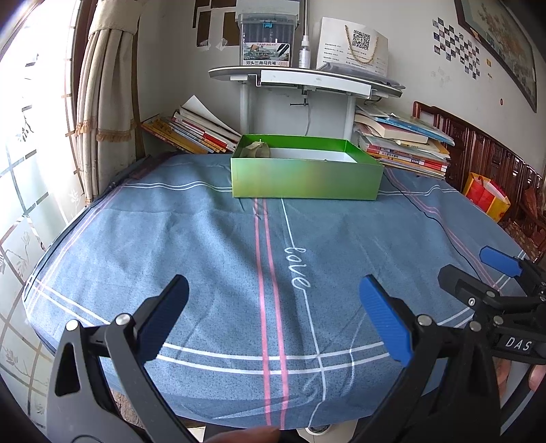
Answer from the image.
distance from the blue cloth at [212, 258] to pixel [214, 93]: 59.7 cm
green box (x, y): [305, 180]
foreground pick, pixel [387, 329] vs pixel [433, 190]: Pixel [387, 329]
